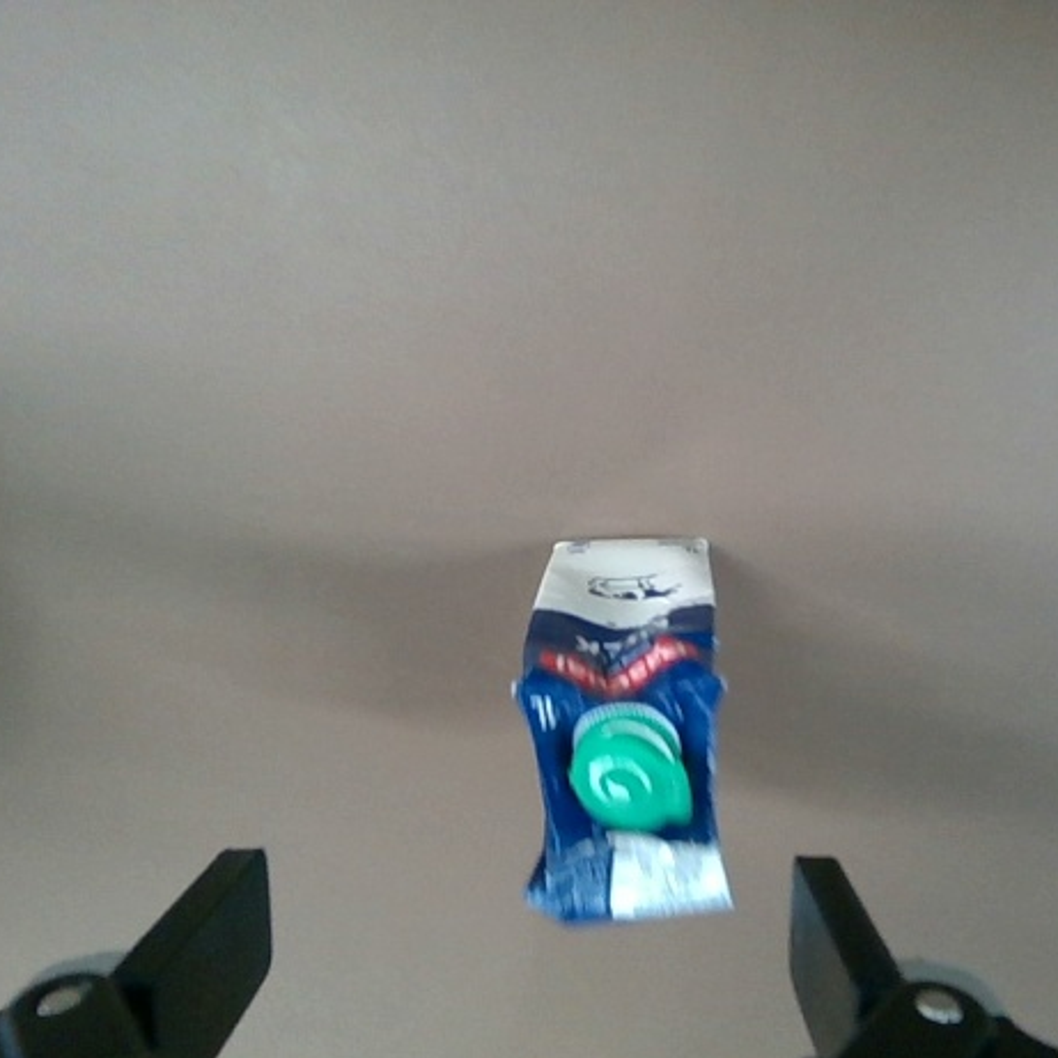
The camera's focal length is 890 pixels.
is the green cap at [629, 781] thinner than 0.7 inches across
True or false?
False
